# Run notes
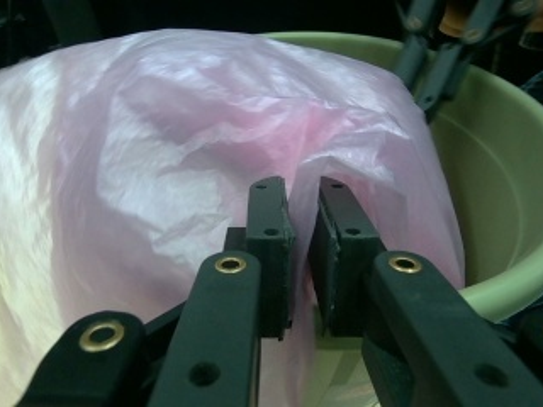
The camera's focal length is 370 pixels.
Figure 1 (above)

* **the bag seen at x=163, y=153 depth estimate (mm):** 149
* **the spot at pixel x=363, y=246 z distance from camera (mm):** 82
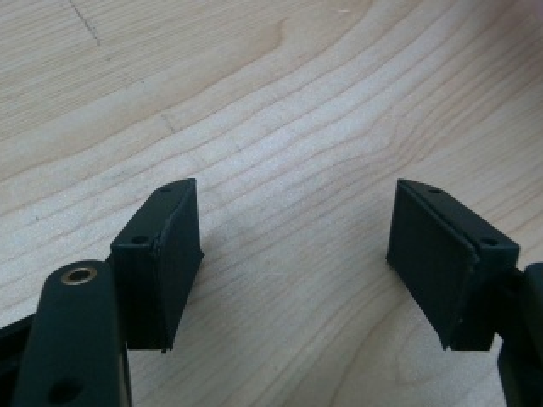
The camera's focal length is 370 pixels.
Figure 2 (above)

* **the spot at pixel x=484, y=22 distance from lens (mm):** 158
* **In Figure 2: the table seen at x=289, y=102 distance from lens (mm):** 135
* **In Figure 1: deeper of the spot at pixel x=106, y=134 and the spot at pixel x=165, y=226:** spot at pixel x=106, y=134
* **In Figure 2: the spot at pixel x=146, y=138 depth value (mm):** 127
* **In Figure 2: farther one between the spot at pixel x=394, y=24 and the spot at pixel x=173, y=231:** spot at pixel x=394, y=24
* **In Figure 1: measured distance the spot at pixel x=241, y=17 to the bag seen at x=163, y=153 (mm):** 1207
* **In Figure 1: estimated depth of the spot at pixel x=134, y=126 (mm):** 157
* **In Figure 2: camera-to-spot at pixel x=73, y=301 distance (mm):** 60
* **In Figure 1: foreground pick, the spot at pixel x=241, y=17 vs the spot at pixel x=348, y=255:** spot at pixel x=348, y=255
